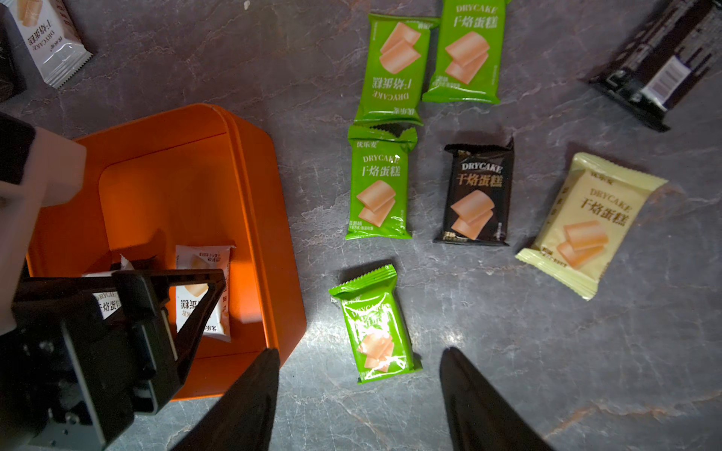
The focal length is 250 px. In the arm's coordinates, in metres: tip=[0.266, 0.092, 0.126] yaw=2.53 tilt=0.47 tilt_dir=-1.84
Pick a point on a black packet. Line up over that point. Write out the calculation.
Black packet: pixel (482, 166)
Spot straight below the gripper: (380, 286)
Offset right in the image ≈ 0.071 m
Offset up in the image ≈ 0.084 m
Image right, in the arm's axes = (cos(yaw), sin(yaw)) = (cos(2.53), sin(2.53)) = (-0.819, 0.574)
Image up, in the arm's axes = (-sin(yaw), cos(yaw)) = (-0.574, -0.819)
Move = offset right × image right + offset up × image up = 0.071 × (-0.819, 0.574) + 0.084 × (-0.574, -0.819) = (-0.106, -0.028) m
Goal = tip + move = (0.266, 0.092) + (-0.106, -0.028) = (0.160, 0.064) m
Distance to move = √((-0.106)² + (-0.028)²) = 0.110 m
Already lined up (within 0.02 m)? 0.110 ≥ 0.02, so no
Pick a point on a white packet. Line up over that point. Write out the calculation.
White packet: pixel (207, 257)
Spot straight below the gripper: (380, 286)
Offset right in the image ≈ -0.153 m
Offset up in the image ≈ 0.016 m
Image right, in the arm's axes = (cos(yaw), sin(yaw)) = (cos(2.53), sin(2.53)) = (-0.819, 0.574)
Image up, in the arm's axes = (-sin(yaw), cos(yaw)) = (-0.574, -0.819)
Move = offset right × image right + offset up × image up = -0.153 × (-0.819, 0.574) + 0.016 × (-0.574, -0.819) = (0.116, -0.101) m
Goal = tip + move = (0.266, 0.092) + (0.116, -0.101) = (0.382, -0.009) m
Distance to move = √(0.116² + (-0.101)²) = 0.154 m
Already lined up (within 0.02 m)? 0.154 ≥ 0.02, so no
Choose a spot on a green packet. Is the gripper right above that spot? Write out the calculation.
Green packet: pixel (399, 35)
Spot straight below the gripper: (380, 286)
Offset right in the image ≈ 0.013 m
Offset up in the image ≈ 0.174 m
Image right, in the arm's axes = (cos(yaw), sin(yaw)) = (cos(2.53), sin(2.53)) = (-0.819, 0.574)
Image up, in the arm's axes = (-sin(yaw), cos(yaw)) = (-0.574, -0.819)
Move = offset right × image right + offset up × image up = 0.013 × (-0.819, 0.574) + 0.174 × (-0.574, -0.819) = (-0.111, -0.135) m
Goal = tip + move = (0.266, 0.092) + (-0.111, -0.135) = (0.155, -0.043) m
Distance to move = √((-0.111)² + (-0.135)²) = 0.175 m
Lined up (within 0.02 m)? 0.175 ≥ 0.02, so no
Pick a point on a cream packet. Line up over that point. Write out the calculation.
Cream packet: pixel (605, 191)
Spot straight below the gripper: (380, 286)
Offset right in the image ≈ 0.151 m
Offset up in the image ≈ 0.067 m
Image right, in the arm's axes = (cos(yaw), sin(yaw)) = (cos(2.53), sin(2.53)) = (-0.819, 0.574)
Image up, in the arm's axes = (-sin(yaw), cos(yaw)) = (-0.574, -0.819)
Move = offset right × image right + offset up × image up = 0.151 × (-0.819, 0.574) + 0.067 × (-0.574, -0.819) = (-0.162, 0.032) m
Goal = tip + move = (0.266, 0.092) + (-0.162, 0.032) = (0.104, 0.124) m
Distance to move = √((-0.162)² + 0.032²) = 0.165 m
Already lined up (within 0.02 m)? 0.165 ≥ 0.02, so no
